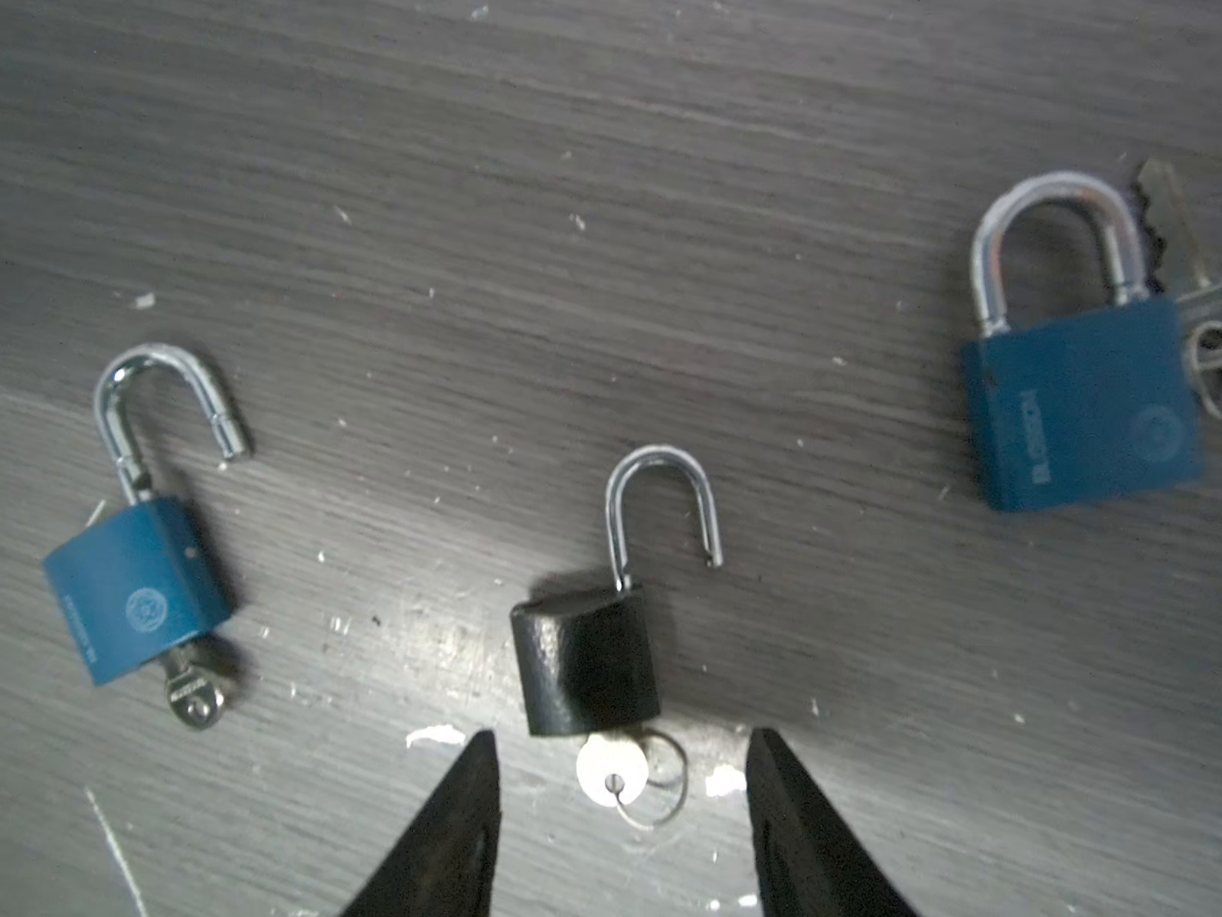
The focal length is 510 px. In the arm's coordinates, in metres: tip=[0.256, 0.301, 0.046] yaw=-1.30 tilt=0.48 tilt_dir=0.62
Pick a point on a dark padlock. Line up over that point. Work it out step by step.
Dark padlock: at (580, 637)
Where the gripper would land: (638, 701)
Gap right in the picture: about -0.013 m
Gap up in the picture: about 0.014 m
Picture right, in the arm's axes = (cos(yaw), sin(yaw)) = (cos(-1.30), sin(-1.30)) = (0.267, -0.964)
Picture up, in the arm's axes = (-sin(yaw), cos(yaw)) = (0.964, 0.267)
Move = gap right * picture right + gap up * picture up = -0.013 * (0.267, -0.964) + 0.014 * (0.964, 0.267) = (0.010, 0.016) m
New position = tip + move = (0.256, 0.301) + (0.010, 0.016) = (0.266, 0.317) m
Length of the move = sqrt(0.010^2 + 0.016^2) = 0.019 m
Lined up before moving (within 0.02 m)? 0.019 < 0.02, so yes
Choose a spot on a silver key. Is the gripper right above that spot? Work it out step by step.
Silver key: at (1219, 306)
Where the gripper would land: (638, 701)
Gap right in the picture: about 0.123 m
Gap up in the picture: about 0.082 m
Picture right, in the arm's axes = (cos(yaw), sin(yaw)) = (cos(-1.30), sin(-1.30)) = (0.267, -0.964)
Picture up, in the arm's axes = (-sin(yaw), cos(yaw)) = (0.964, 0.267)
Move = gap right * picture right + gap up * picture up = 0.123 * (0.267, -0.964) + 0.082 * (0.964, 0.267) = (0.112, -0.097) m
New position = tip + move = (0.256, 0.301) + (0.112, -0.097) = (0.368, 0.204) m
Length of the move = sqrt(0.112^2 + (-0.097)^2) = 0.148 m
Lined up (within 0.02 m)? 0.148 >= 0.02, so no
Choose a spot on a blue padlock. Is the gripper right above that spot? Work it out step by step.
Blue padlock: at (1081, 401)
Where the gripper would land: (638, 701)
Gap right in the picture: about 0.089 m
Gap up in the picture: about 0.062 m
Picture right, in the arm's axes = (cos(yaw), sin(yaw)) = (cos(-1.30), sin(-1.30)) = (0.267, -0.964)
Picture up, in the arm's axes = (-sin(yaw), cos(yaw)) = (0.964, 0.267)
Move = gap right * picture right + gap up * picture up = 0.089 * (0.267, -0.964) + 0.062 * (0.964, 0.267) = (0.084, -0.069) m
New position = tip + move = (0.256, 0.301) + (0.084, -0.069) = (0.340, 0.232) m
Length of the move = sqrt(0.084^2 + (-0.069)^2) = 0.109 m
Lined up (within 0.02 m)? 0.109 >= 0.02, so no
